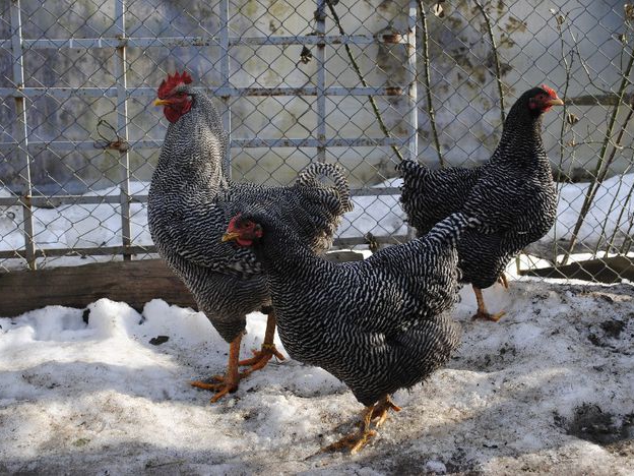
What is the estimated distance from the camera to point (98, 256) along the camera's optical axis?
5.54 metres

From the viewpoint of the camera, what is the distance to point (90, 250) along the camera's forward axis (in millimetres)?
4848

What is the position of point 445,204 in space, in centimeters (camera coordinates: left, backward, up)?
(-78, -456, 20)

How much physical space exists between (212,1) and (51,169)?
202 centimetres

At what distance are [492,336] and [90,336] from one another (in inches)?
94.8

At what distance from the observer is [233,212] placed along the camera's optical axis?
398 centimetres

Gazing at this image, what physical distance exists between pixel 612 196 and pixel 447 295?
3893 millimetres

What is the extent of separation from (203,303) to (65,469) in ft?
3.75

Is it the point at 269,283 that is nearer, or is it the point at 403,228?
the point at 269,283

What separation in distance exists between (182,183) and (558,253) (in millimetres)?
3290

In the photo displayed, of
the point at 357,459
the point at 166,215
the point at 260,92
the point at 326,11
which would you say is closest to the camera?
the point at 357,459

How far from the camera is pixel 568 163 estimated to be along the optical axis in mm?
6838

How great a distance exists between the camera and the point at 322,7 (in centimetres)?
462

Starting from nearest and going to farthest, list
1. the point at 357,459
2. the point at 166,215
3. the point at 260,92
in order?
the point at 357,459
the point at 166,215
the point at 260,92

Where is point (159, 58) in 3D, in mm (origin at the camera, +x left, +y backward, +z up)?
(1319, -6254, 1498)

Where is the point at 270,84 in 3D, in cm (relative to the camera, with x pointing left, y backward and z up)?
(40, -647, 132)

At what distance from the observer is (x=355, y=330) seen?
3.25 metres

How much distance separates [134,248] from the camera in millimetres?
4882

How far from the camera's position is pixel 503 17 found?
6527 mm

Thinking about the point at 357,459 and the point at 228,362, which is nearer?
the point at 357,459

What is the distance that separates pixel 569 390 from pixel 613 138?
3.43 metres

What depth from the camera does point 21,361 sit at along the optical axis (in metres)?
4.11

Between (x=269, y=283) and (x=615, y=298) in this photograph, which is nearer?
(x=269, y=283)
